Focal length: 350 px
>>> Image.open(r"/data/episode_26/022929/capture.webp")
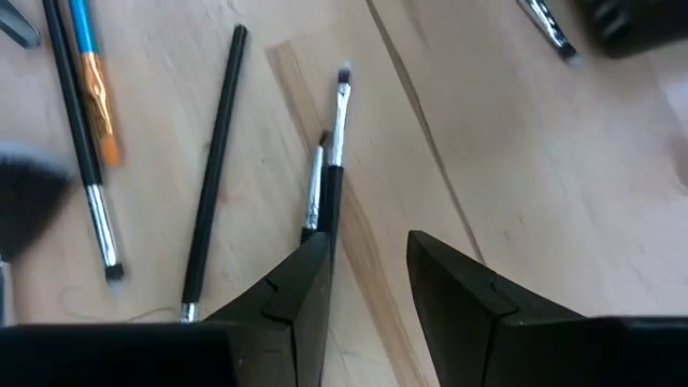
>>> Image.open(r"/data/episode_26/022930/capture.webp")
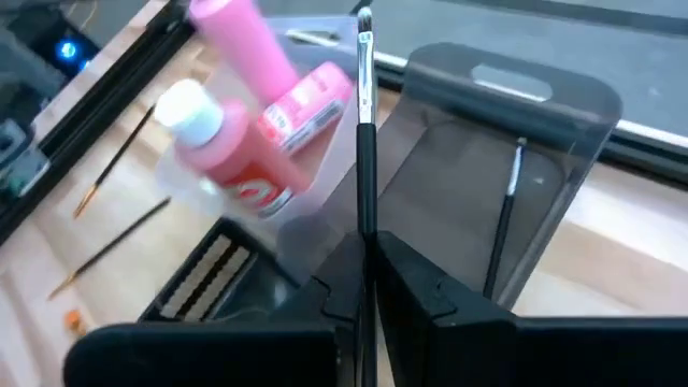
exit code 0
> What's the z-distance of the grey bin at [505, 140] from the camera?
around 29.0 cm
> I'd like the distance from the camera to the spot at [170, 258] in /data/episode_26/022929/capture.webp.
around 13.1 cm
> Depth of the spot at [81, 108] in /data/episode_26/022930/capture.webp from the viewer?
around 51.3 cm
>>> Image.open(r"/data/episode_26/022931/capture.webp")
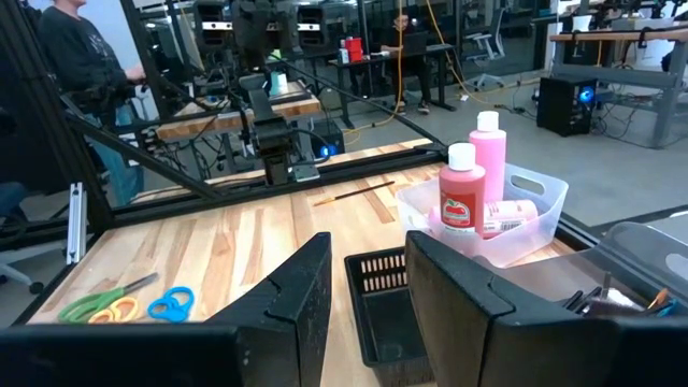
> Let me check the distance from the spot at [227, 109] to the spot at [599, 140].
around 313.3 cm
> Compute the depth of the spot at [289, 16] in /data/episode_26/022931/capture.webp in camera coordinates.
around 48.8 cm
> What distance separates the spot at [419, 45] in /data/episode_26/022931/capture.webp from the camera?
around 399.1 cm
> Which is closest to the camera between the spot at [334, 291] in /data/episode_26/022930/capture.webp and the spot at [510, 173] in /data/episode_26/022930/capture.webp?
the spot at [334, 291] in /data/episode_26/022930/capture.webp
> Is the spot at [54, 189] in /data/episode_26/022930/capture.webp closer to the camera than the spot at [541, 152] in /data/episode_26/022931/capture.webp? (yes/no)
yes
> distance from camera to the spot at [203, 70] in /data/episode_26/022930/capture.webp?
around 48.0 cm
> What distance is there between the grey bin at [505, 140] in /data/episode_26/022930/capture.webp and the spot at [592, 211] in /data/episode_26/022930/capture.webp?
around 8.3 cm
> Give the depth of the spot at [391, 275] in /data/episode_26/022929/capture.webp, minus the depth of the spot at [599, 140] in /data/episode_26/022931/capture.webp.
-294.3 cm
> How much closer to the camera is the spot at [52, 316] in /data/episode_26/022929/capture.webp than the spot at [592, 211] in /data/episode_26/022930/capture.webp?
11.6 cm
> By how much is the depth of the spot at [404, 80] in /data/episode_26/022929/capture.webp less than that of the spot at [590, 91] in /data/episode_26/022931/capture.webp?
295.1 cm
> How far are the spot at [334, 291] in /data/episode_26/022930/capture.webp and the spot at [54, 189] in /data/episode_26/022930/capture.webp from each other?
around 56.2 cm
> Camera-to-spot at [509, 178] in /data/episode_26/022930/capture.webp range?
around 27.6 cm
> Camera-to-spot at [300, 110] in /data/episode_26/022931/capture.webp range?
around 179.3 cm
